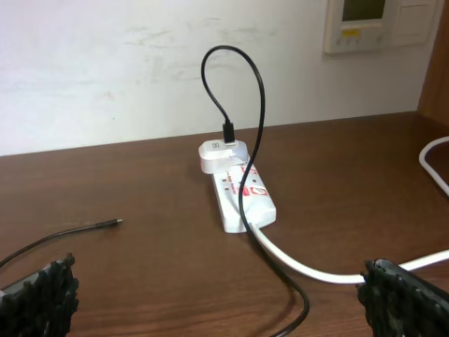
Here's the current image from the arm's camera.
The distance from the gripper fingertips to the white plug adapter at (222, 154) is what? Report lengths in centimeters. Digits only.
34

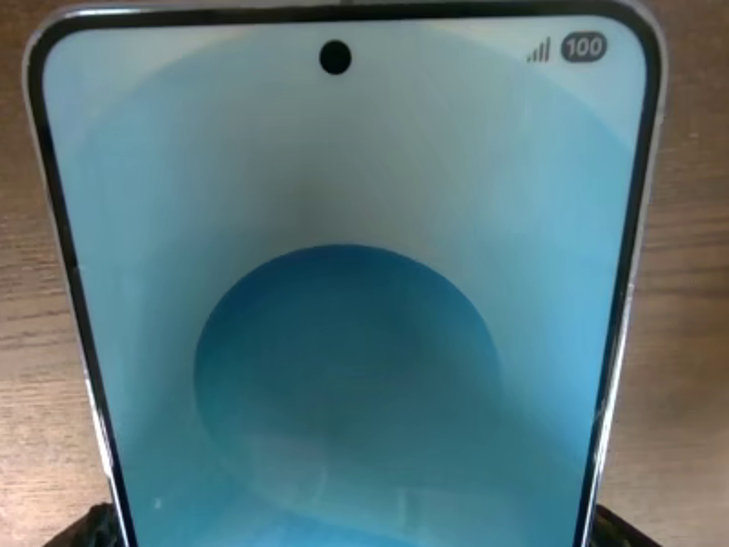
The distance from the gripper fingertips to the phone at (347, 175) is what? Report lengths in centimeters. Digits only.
6

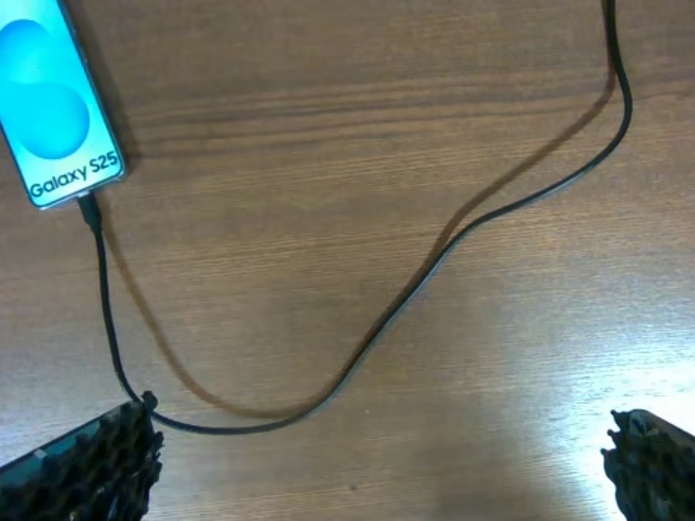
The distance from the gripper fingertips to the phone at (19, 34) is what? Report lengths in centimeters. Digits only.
37

